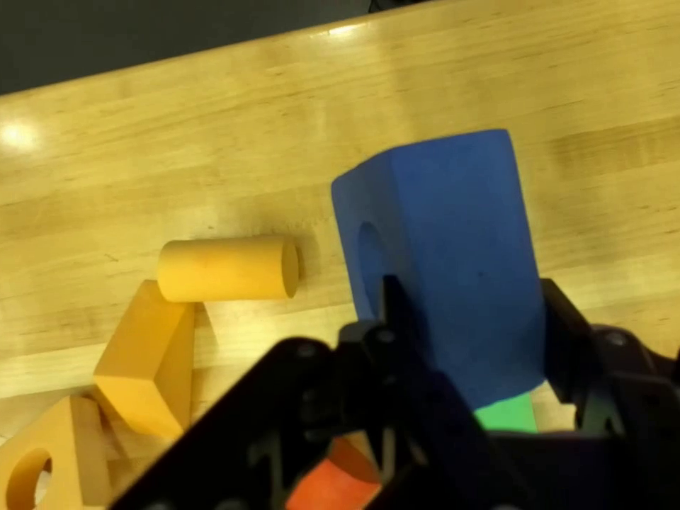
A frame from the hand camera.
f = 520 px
(1) If you extend the line from the orange cylinder located at (214, 270) through the blue block located at (428, 202) beyond the blue block located at (428, 202), does it keep heading left or right horizontally?
Solution: right
(2) Measuring horizontal pixel position from the image's left edge, is the orange cylinder located at (214, 270) nearer to that edge than the blue block located at (428, 202)?
Solution: yes
(3) Suppose the image is mirrored top-to-bottom; is the orange block located at (144, 367) then positioned lower in it than the orange cylinder located at (214, 270)?
Solution: no
(4) Would a person facing the camera need to reach to their right to get the orange block located at (144, 367)?
Solution: yes
